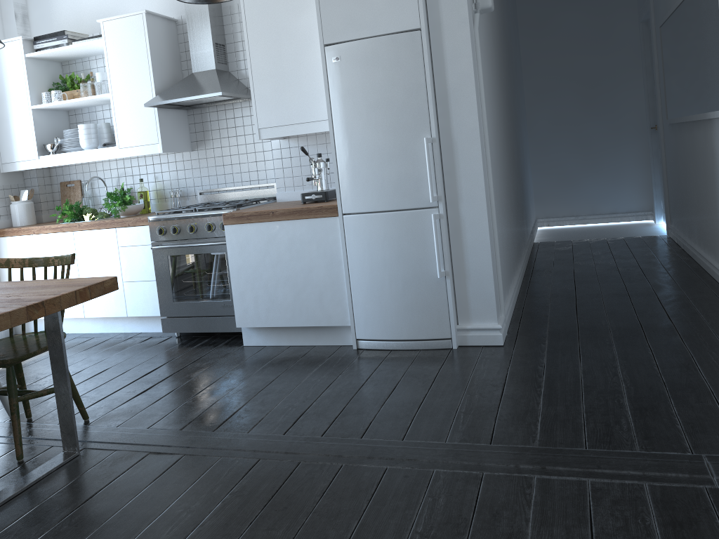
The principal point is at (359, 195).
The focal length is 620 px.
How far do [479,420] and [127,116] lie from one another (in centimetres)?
340

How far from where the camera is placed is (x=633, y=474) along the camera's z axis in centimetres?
204

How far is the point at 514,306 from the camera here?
13.9ft

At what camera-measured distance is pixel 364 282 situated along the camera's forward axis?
143 inches

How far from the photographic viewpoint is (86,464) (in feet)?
8.37

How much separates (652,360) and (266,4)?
3066 mm

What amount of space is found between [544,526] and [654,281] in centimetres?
321

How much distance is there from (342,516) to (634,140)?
6.80m

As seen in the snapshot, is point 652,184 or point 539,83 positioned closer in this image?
point 652,184

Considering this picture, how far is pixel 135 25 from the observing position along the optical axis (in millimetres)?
4527

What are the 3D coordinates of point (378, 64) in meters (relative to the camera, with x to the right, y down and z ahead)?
(0.10, -0.74, 3.48)

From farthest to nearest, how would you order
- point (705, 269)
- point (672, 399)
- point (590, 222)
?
point (590, 222) → point (705, 269) → point (672, 399)

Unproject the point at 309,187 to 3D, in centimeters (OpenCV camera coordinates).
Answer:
(-36, -6, 446)

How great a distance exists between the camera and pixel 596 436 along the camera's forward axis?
7.64 feet

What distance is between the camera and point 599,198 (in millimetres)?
7779

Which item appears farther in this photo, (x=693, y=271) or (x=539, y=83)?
(x=539, y=83)

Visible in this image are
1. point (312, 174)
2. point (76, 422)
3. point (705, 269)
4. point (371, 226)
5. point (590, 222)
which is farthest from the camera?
point (590, 222)

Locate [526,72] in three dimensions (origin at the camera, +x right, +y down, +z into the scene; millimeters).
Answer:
(2144, -1578, 7916)

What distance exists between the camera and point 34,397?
9.10 ft

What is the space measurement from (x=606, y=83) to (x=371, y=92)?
16.9ft

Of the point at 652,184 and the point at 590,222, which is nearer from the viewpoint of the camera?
the point at 652,184

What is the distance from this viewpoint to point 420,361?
11.0 feet

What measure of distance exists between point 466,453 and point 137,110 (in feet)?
11.3
